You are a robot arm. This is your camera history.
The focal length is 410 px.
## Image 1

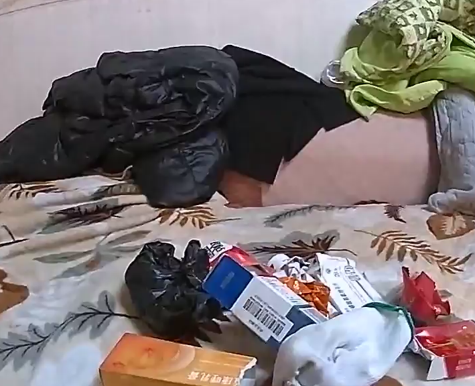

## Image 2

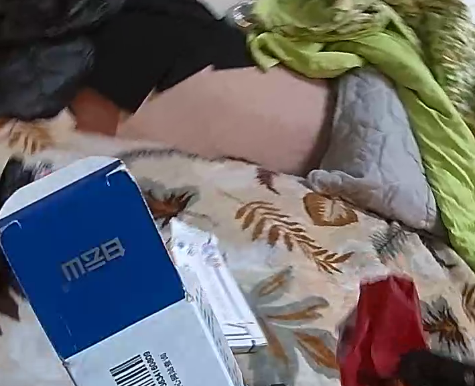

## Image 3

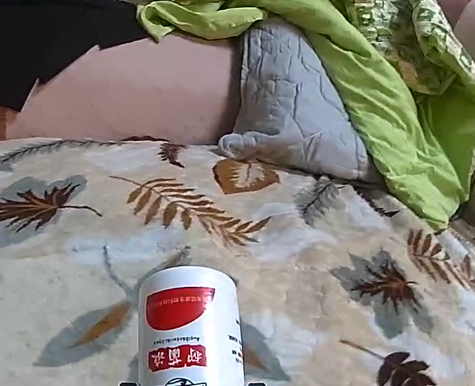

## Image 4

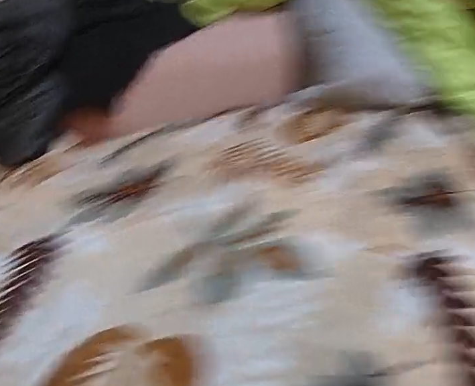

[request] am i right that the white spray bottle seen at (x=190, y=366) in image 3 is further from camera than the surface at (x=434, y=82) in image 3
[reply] No.
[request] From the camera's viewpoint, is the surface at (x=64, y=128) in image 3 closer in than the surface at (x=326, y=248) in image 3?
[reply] No.
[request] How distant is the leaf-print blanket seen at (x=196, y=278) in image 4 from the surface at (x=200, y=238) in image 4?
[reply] About 5.9 cm.
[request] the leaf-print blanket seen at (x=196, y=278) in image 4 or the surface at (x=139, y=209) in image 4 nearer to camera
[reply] The leaf-print blanket seen at (x=196, y=278) in image 4.
